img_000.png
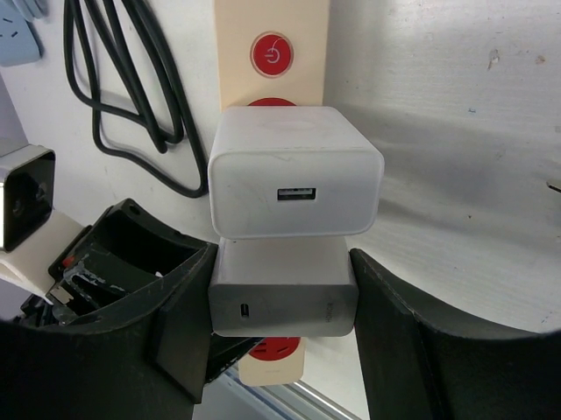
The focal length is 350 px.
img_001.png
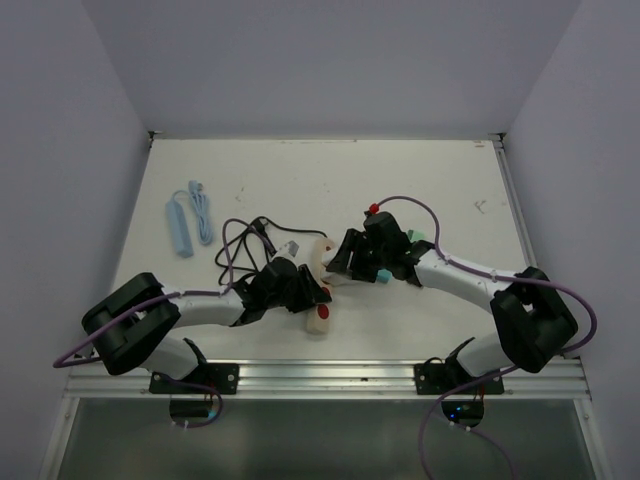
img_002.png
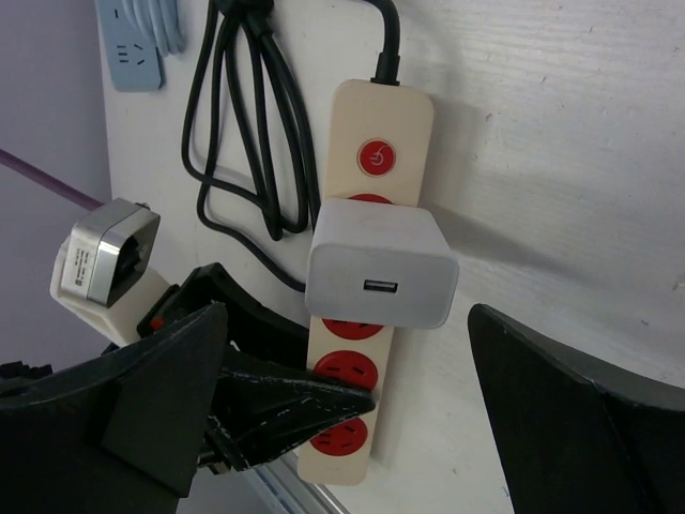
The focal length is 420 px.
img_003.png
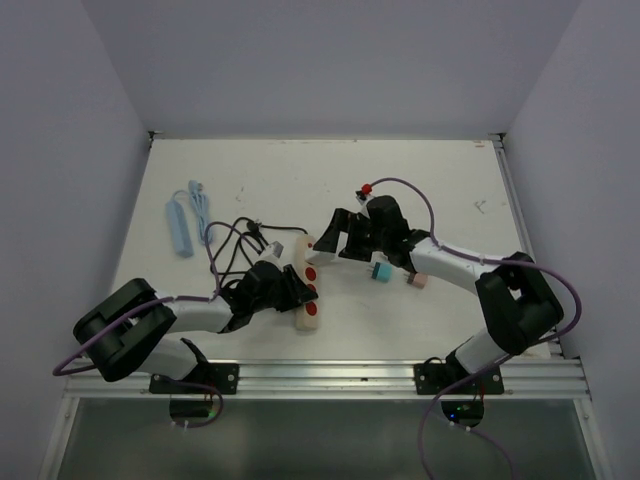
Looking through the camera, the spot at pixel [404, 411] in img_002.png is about 0.264 metres away.
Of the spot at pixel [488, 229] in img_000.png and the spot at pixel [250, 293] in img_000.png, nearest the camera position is the spot at pixel [250, 293] in img_000.png.
